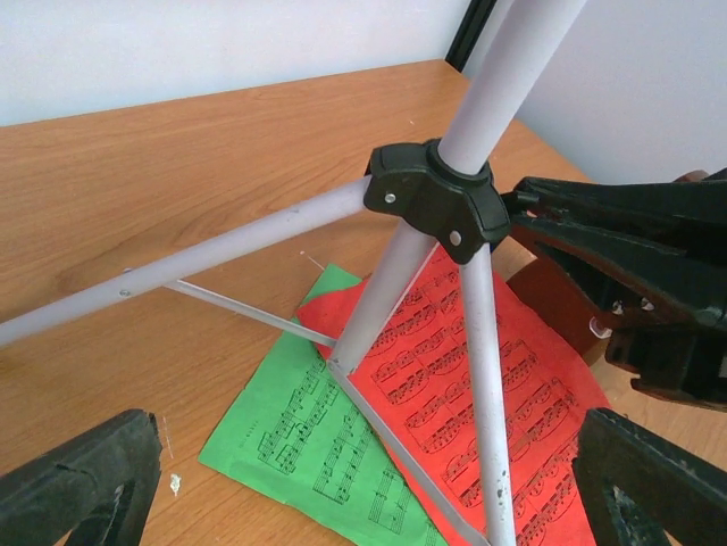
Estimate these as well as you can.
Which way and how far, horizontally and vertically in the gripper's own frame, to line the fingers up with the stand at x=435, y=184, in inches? 1.0 in to the right, 1.3 in up
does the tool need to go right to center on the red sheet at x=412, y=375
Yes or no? yes
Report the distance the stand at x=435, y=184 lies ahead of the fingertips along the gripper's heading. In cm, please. about 9.4 cm
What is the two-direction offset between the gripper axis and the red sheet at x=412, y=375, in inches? 1.6 in to the right, 6.6 in down
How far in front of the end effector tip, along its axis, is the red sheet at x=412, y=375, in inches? about 9.4 in
